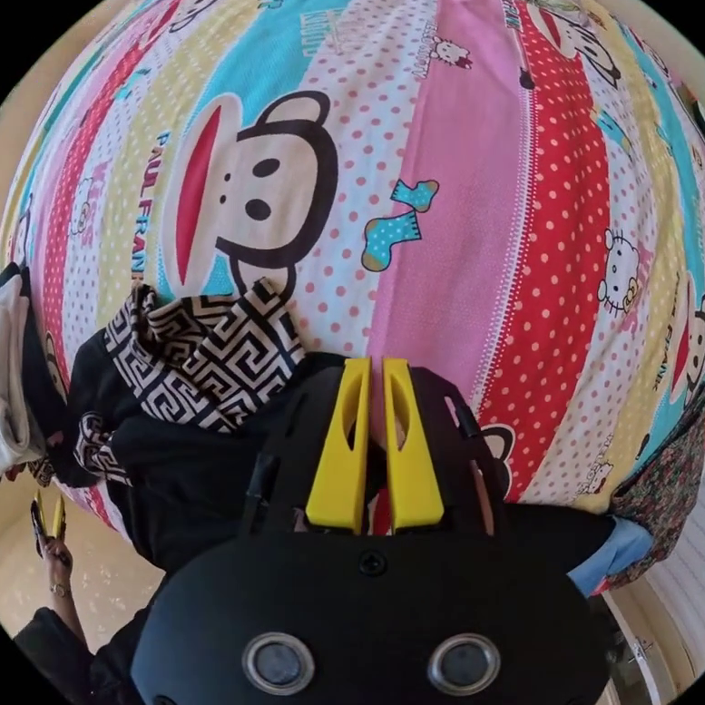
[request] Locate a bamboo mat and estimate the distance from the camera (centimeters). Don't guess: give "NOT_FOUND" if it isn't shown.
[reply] NOT_FOUND
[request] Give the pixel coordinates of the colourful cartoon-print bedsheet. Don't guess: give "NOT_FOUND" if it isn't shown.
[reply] x=445, y=195
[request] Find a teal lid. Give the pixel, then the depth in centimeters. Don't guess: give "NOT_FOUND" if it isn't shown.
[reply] NOT_FOUND
